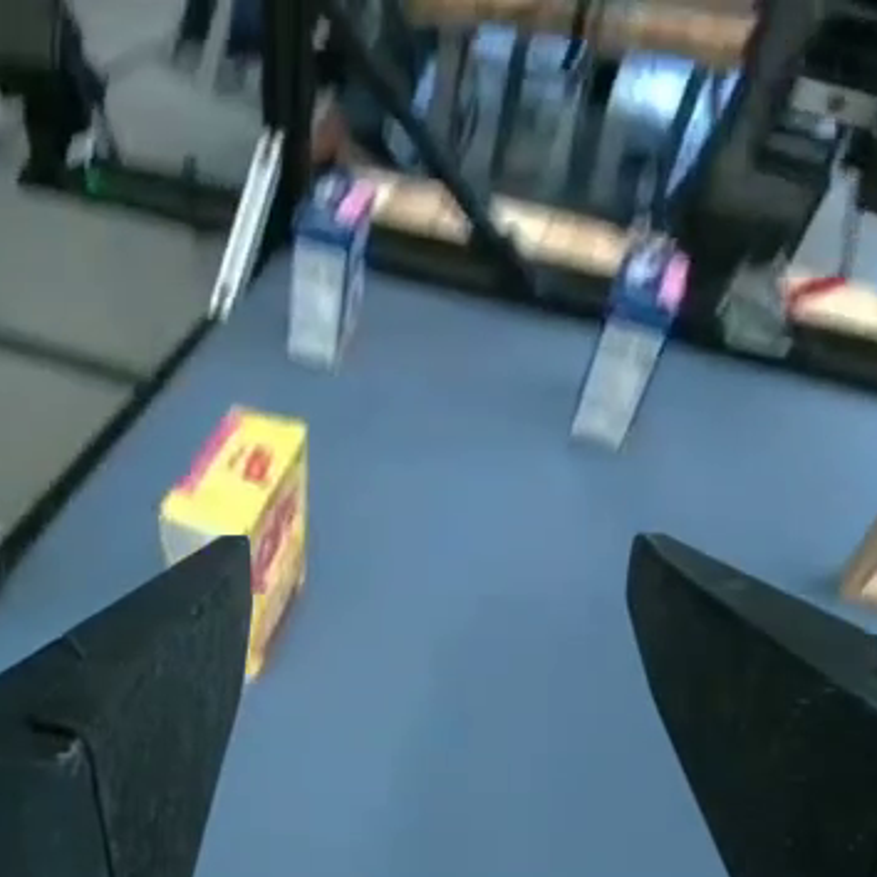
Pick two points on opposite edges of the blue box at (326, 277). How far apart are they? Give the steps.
True size ≈ 13.5 cm
Edges: (316, 362), (340, 173)
Apparent size = sqrt((340 - 316)^2 + (362 - 173)^2) = 191 px
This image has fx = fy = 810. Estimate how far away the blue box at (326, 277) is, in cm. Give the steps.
Distance = focal length * true size / apparent size = 810 * 13.5 / 191 = 57.3 cm
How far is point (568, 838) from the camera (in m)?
0.370
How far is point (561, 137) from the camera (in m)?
2.320
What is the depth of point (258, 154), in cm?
64.4
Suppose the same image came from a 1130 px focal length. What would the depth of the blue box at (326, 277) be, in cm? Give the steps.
Distance = focal length * true size / apparent size = 1130 * 13.5 / 191 = 79.9 cm
